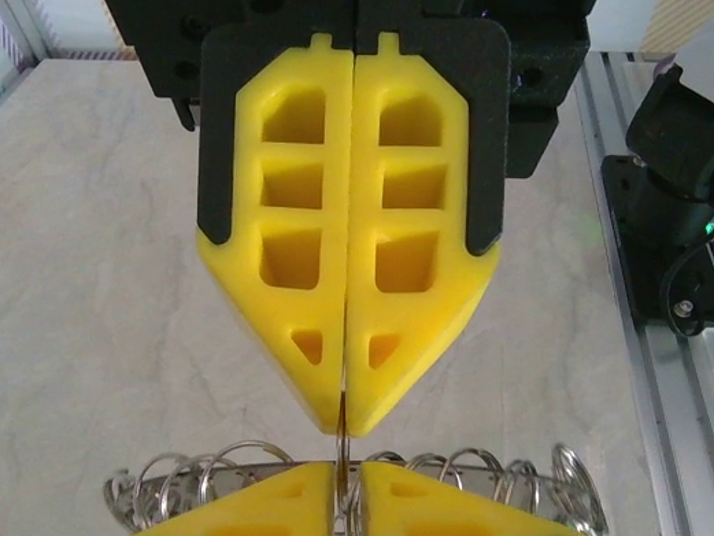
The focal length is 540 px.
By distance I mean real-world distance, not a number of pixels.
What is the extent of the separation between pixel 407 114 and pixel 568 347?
1.210ft

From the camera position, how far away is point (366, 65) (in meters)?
0.090

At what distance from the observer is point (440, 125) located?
9.0 centimetres

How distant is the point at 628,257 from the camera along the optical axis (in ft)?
1.507

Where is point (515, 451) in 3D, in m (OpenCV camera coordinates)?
(0.109, 0.126, 0.365)

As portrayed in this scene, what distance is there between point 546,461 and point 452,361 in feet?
0.313

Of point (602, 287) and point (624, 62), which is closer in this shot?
point (602, 287)

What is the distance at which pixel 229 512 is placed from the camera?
71 mm

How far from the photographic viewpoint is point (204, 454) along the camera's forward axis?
1.219 ft

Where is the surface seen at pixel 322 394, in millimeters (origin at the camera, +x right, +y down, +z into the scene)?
(-5, 20, 85)

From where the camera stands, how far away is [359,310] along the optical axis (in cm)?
8.7

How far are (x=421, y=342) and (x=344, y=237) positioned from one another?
0.069ft

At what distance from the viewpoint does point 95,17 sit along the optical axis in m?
0.745

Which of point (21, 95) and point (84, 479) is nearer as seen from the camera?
point (84, 479)

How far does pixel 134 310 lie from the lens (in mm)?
457

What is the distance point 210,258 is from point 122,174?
54.7 centimetres

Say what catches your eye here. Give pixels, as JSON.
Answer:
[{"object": "thin grey metal wire keyring", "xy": [203, 483]}]

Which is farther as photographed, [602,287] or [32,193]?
[32,193]
